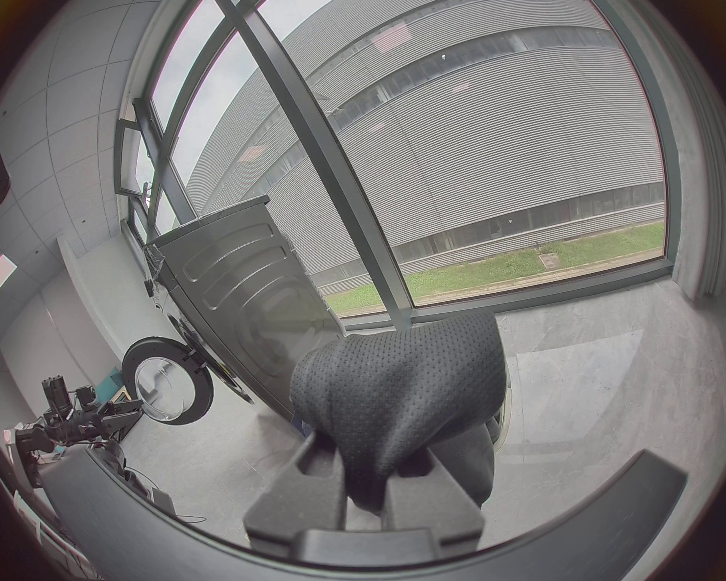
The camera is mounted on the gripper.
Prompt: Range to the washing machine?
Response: 49.3 centimeters

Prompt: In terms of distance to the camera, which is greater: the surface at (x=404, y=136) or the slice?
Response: I'd need a view that shows the slice, and this one doesn't.

